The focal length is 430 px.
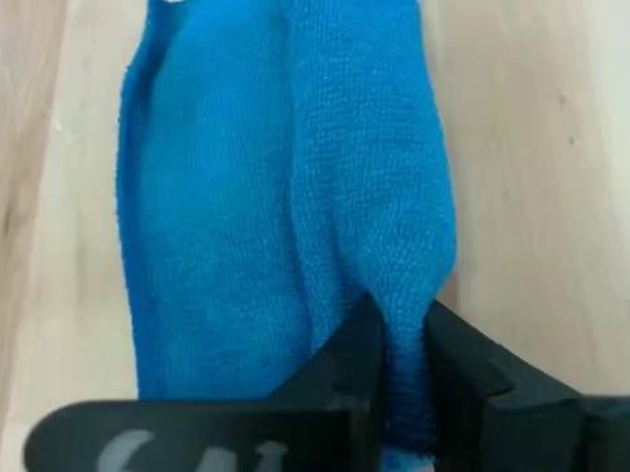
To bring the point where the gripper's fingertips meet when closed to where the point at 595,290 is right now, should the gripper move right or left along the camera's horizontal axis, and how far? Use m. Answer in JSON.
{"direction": "right", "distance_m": 0.056}

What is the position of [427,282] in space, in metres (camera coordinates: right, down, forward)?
(0.027, 0.011, 0.101)

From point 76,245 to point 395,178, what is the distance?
0.103 m

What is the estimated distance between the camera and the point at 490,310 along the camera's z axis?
4.42 inches

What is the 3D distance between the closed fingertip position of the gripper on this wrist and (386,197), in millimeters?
31

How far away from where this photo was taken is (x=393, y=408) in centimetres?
8.6

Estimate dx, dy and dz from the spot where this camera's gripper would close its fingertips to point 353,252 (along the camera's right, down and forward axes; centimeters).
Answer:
(-1.0, -1.6, 0.5)

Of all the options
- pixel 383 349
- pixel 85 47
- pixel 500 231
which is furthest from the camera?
pixel 85 47

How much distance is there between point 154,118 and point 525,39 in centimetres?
12.2

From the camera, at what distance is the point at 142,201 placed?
14.0cm

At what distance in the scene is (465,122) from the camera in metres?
0.125

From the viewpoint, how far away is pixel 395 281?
0.335 ft

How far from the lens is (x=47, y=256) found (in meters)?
0.141

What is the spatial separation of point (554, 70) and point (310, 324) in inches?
4.17

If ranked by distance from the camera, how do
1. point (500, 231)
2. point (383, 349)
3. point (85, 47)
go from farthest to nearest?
point (85, 47) > point (500, 231) > point (383, 349)

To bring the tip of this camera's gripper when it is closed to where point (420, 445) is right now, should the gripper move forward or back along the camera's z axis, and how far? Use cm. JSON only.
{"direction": "back", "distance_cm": 2.3}

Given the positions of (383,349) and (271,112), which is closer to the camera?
(383,349)

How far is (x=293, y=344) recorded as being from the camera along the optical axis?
118 mm

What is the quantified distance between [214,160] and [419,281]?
7.5cm

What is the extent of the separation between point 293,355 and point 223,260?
3.5 cm

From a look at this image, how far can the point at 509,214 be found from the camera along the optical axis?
117mm

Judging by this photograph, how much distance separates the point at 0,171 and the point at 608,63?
196 mm

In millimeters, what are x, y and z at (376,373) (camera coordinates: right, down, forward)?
(10, 21, 66)

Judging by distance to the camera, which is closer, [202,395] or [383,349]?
[383,349]

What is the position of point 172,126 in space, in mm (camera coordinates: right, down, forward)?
(-46, -36, 144)

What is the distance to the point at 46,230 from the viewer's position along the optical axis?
0.470 ft
